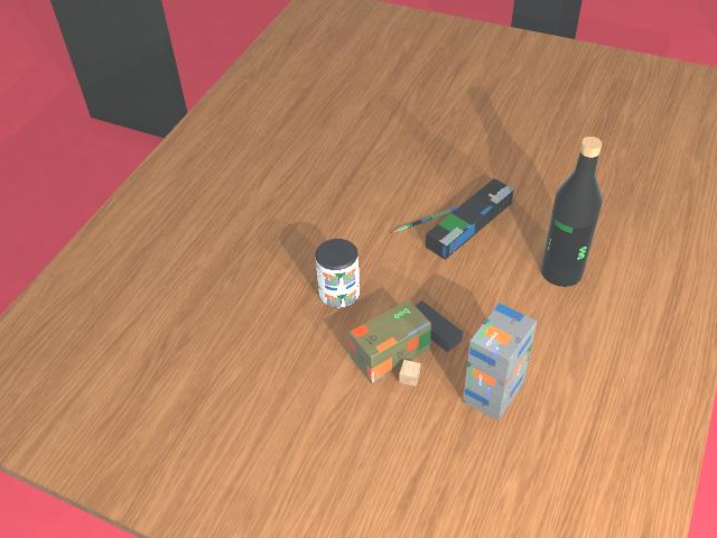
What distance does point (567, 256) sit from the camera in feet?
4.637

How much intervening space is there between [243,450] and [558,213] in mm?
644

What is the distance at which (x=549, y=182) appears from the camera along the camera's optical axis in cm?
165.7

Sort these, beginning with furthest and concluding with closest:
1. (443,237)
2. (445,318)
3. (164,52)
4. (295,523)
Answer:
1. (164,52)
2. (443,237)
3. (445,318)
4. (295,523)

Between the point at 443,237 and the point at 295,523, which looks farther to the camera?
the point at 443,237

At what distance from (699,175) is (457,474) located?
84.4cm

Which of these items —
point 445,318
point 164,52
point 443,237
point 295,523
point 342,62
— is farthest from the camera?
point 164,52

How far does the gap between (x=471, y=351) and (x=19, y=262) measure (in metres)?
1.803

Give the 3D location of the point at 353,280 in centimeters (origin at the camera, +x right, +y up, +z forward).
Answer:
(-0.9, -2.1, 141.5)

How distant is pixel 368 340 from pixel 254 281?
11.65 inches

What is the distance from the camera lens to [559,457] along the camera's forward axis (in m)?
1.248

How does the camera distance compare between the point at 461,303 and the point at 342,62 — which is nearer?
the point at 461,303

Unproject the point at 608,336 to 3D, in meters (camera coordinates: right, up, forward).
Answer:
(0.426, -0.115, 1.397)

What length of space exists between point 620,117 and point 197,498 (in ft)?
3.938

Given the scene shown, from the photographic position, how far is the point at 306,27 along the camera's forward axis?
207.2 centimetres

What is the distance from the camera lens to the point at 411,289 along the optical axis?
4.854 ft

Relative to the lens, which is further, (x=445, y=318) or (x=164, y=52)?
(x=164, y=52)

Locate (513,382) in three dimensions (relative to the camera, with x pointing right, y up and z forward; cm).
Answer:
(24.0, -17.6, 126.4)

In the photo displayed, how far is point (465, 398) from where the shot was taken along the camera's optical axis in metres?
1.307

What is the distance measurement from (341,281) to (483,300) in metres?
0.262

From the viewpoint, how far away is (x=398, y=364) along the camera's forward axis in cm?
135.9

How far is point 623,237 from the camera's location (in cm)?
154.9

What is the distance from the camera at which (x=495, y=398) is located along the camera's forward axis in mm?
1254
